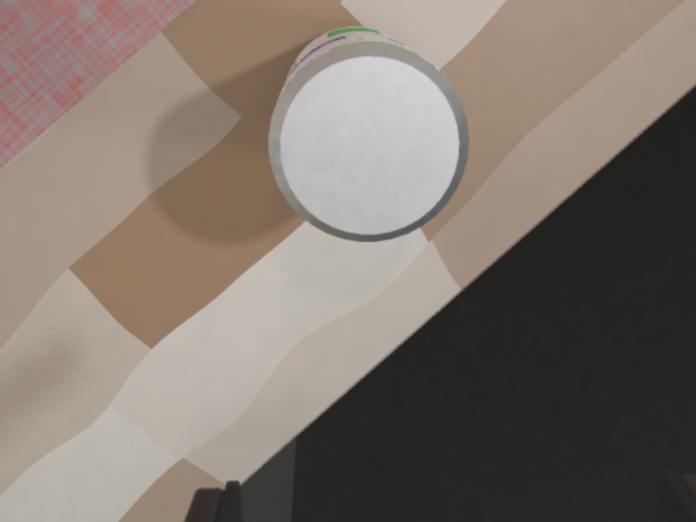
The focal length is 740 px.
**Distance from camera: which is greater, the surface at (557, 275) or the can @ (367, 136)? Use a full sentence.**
When the surface at (557, 275) and the can @ (367, 136) are compared by camera distance, the farther is the surface at (557, 275).

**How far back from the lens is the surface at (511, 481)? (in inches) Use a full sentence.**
Looking through the camera, the surface at (511, 481) is about 20.5 in away.

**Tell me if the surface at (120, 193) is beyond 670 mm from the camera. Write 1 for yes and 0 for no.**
0

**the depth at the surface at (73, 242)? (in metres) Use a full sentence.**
Along the camera's viewing axis, the surface at (73, 242) is 0.374 m out.

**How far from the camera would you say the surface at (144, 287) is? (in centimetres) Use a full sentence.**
The range from the camera to the surface at (144, 287) is 38.4 cm.

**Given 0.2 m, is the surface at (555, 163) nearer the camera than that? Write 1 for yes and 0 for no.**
0

